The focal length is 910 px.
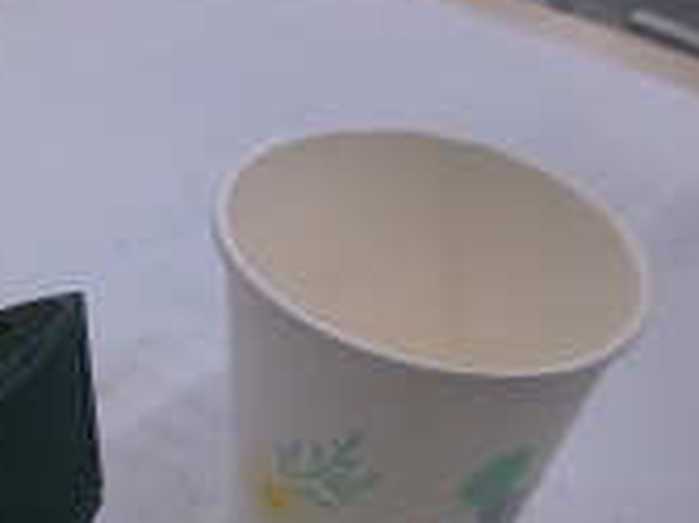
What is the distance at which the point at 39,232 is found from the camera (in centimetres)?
27.5

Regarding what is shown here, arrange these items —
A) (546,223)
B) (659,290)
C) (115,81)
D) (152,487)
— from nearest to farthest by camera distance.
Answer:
(546,223) → (152,487) → (659,290) → (115,81)

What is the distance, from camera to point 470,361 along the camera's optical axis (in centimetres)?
18.5

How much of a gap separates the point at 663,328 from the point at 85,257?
0.176 m

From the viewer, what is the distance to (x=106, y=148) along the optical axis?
0.323 m

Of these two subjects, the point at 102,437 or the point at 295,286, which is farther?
the point at 102,437

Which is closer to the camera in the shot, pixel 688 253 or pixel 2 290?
pixel 2 290

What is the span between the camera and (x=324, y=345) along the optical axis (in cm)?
12.3

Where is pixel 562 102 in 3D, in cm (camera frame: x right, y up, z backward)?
(9.8, 7.2, -42.4)

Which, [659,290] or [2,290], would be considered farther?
[659,290]

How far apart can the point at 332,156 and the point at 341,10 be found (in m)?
0.332

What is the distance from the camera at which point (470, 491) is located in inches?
5.45

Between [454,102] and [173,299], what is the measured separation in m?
0.190

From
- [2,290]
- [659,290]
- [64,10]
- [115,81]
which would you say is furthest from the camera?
[64,10]

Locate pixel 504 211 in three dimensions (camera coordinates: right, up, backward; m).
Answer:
(0.030, 0.009, -0.175)

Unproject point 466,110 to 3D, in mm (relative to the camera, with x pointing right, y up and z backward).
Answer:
(50, 64, -398)

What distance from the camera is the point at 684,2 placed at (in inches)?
118.99

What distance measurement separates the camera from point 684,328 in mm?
282

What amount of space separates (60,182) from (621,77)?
0.293 meters

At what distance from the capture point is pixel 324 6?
48.4 cm

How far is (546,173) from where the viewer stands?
0.169 m

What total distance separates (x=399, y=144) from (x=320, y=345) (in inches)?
2.49

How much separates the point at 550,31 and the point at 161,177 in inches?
12.01
